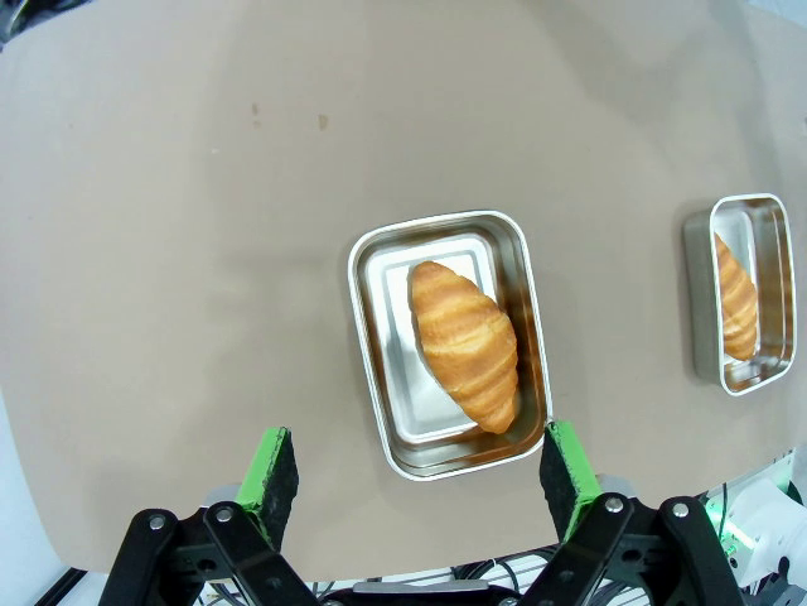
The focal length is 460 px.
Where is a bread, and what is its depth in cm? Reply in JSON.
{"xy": [467, 335], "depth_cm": 32.0}
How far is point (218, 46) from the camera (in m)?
0.334
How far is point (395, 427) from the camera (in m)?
0.365
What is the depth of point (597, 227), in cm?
37.4
